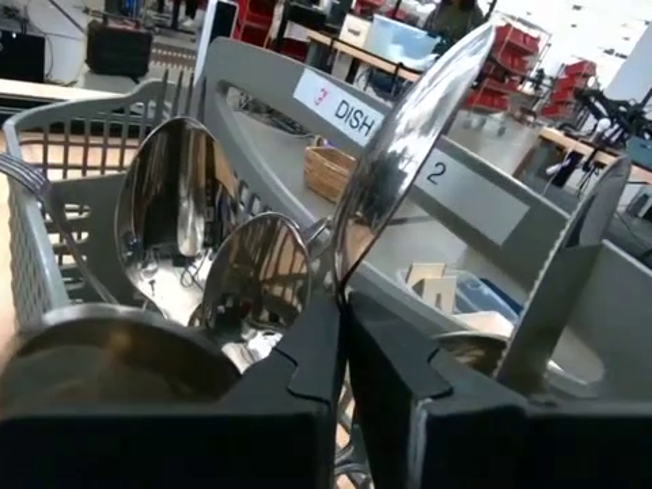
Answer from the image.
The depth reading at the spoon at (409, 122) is 9.7 centimetres.
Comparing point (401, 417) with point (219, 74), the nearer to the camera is point (401, 417).
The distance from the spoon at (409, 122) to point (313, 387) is 6.1 centimetres.
